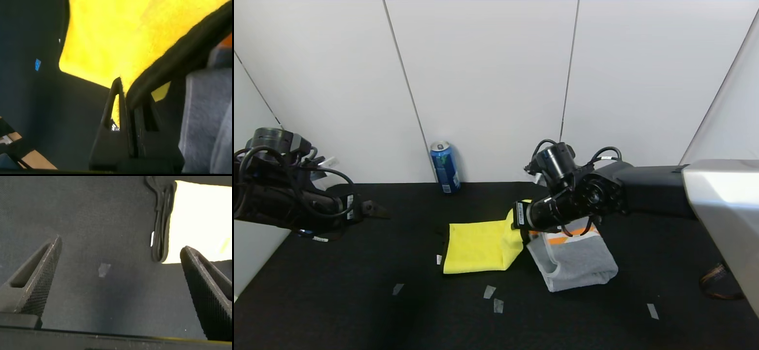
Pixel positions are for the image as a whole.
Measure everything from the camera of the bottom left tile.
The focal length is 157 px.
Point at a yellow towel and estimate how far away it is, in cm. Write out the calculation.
Position in the image: (213, 219)
Opposite edges: (212, 185), (212, 260)
Apparent span = 260 − 185 = 75 px
Actual span ≈ 14.7 cm
Depth = focal length × actual span / apparent span = 157 × 14.7 / 75 = 30.8 cm
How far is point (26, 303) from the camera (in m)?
0.07
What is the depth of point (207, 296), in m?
0.09
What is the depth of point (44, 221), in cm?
23.8
